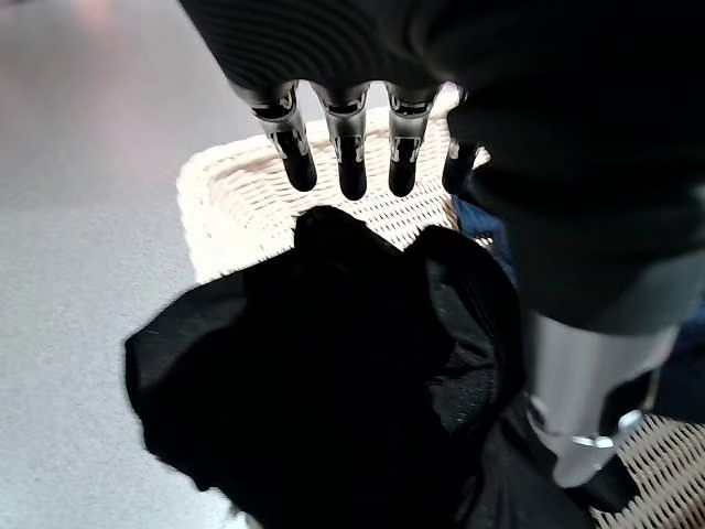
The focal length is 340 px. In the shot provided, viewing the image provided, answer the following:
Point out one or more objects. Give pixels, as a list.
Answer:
- bunched black garment (331, 376)

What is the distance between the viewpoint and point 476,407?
17.4cm

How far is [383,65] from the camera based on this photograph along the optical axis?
0.075 metres

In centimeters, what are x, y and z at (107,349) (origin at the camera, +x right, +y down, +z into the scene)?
(-19.6, 5.1, 26.9)

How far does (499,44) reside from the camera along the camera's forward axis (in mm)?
47

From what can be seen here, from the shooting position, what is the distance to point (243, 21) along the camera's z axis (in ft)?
0.227

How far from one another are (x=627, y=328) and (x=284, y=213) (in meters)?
0.271

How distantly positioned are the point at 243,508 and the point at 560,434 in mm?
127

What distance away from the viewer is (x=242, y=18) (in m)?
0.068

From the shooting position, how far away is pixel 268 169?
294 millimetres

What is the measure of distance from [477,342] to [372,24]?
0.155 meters

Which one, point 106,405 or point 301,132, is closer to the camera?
point 301,132

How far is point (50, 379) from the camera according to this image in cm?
25.6

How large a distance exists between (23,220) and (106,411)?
202 millimetres

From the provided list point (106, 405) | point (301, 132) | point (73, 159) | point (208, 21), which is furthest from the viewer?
point (73, 159)

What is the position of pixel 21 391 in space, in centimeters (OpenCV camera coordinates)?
(-24.7, 7.8, 25.0)

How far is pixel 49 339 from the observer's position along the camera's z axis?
0.268m

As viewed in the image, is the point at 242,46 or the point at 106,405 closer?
the point at 242,46
